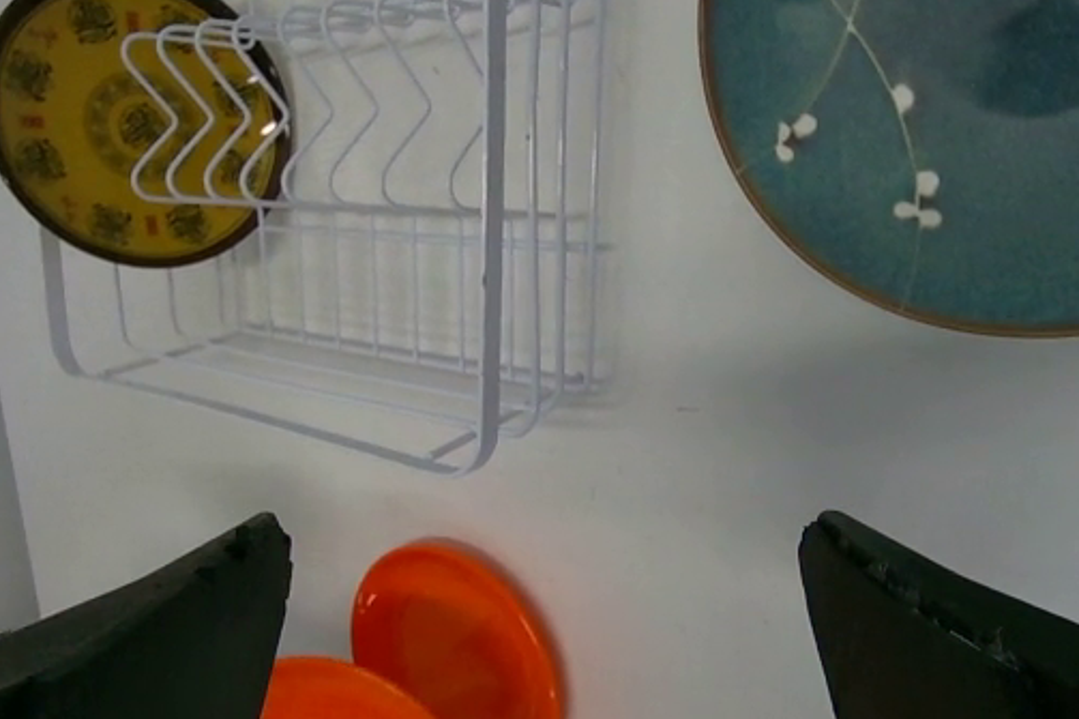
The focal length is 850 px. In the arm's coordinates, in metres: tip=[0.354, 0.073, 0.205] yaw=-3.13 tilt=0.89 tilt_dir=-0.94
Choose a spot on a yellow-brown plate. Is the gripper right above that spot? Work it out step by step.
Yellow-brown plate: pixel (67, 123)
Where the gripper would land: (875, 385)
Offset right in the image: about -0.351 m
Offset up in the image: about 0.118 m
Image right, in the arm's axes = (cos(yaw), sin(yaw)) = (cos(-3.13), sin(-3.13)) = (-1.000, -0.012)
Image up, in the arm's axes = (-sin(yaw), cos(yaw)) = (0.012, -1.000)
Move = offset right * image right + offset up * image up = -0.351 * (-1.000, -0.012) + 0.118 * (0.012, -1.000) = (0.352, -0.114) m
Goal = tip + move = (0.354, 0.073) + (0.352, -0.114) = (0.706, -0.041) m
Distance to move = sqrt(0.352^2 + (-0.114)^2) = 0.370 m
Lined up (within 0.02 m)? 0.370 >= 0.02, so no
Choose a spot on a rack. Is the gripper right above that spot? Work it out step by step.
Rack: pixel (402, 316)
Where the gripper would land: (875, 385)
Offset right in the image: about -0.247 m
Offset up in the image: about 0.021 m
Image right, in the arm's axes = (cos(yaw), sin(yaw)) = (cos(-3.13), sin(-3.13)) = (-1.000, -0.012)
Image up, in the arm's axes = (-sin(yaw), cos(yaw)) = (0.012, -1.000)
Move = offset right * image right + offset up * image up = -0.247 * (-1.000, -0.012) + 0.021 * (0.012, -1.000) = (0.247, -0.018) m
Goal = tip + move = (0.354, 0.073) + (0.247, -0.018) = (0.601, 0.055) m
Distance to move = sqrt(0.247^2 + (-0.018)^2) = 0.248 m
Lined up (within 0.02 m)? 0.248 >= 0.02, so no
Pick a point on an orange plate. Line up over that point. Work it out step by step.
Orange plate: pixel (445, 627)
Where the gripper would land: (875, 385)
Offset right in the image: about -0.224 m
Offset up in the image: about -0.151 m
Image right, in the arm's axes = (cos(yaw), sin(yaw)) = (cos(-3.13), sin(-3.13)) = (-1.000, -0.012)
Image up, in the arm's axes = (-sin(yaw), cos(yaw)) = (0.012, -1.000)
Move = offset right * image right + offset up * image up = -0.224 * (-1.000, -0.012) + (-0.151) * (0.012, -1.000) = (0.222, 0.154) m
Goal = tip + move = (0.354, 0.073) + (0.222, 0.154) = (0.576, 0.227) m
Distance to move = sqrt(0.222^2 + 0.154^2) = 0.270 m
Lined up before the move (within 0.02 m)? 0.270 >= 0.02, so no
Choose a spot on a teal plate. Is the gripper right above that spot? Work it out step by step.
Teal plate: pixel (968, 71)
Where the gripper would land: (875, 385)
Offset right in the image: about 0.030 m
Offset up in the image: about 0.107 m
Image right, in the arm's axes = (cos(yaw), sin(yaw)) = (cos(-3.13), sin(-3.13)) = (-1.000, -0.012)
Image up, in the arm's axes = (-sin(yaw), cos(yaw)) = (0.012, -1.000)
Move = offset right * image right + offset up * image up = 0.030 * (-1.000, -0.012) + 0.107 * (0.012, -1.000) = (-0.029, -0.107) m
Goal = tip + move = (0.354, 0.073) + (-0.029, -0.107) = (0.325, -0.034) m
Distance to move = sqrt((-0.029)^2 + (-0.107)^2) = 0.111 m
Lined up (within 0.02 m)? 0.111 >= 0.02, so no
